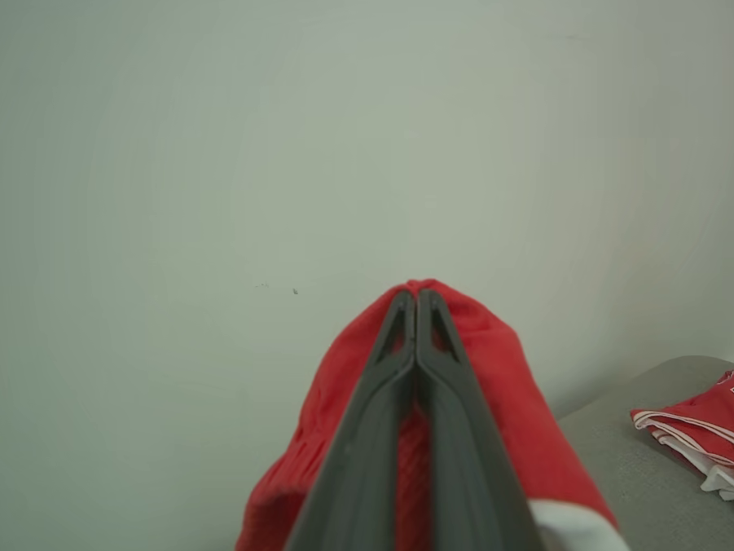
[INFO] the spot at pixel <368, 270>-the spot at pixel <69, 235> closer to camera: the spot at pixel <69, 235>
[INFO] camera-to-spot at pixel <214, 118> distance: 36.3 centimetres
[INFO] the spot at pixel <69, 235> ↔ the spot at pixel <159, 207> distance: 7.3 centimetres
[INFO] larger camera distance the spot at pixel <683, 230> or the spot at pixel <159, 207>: the spot at pixel <683, 230>
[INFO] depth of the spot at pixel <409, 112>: 42.3 centimetres
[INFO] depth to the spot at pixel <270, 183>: 39.6 centimetres
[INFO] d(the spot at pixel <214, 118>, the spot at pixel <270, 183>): 7.3 centimetres
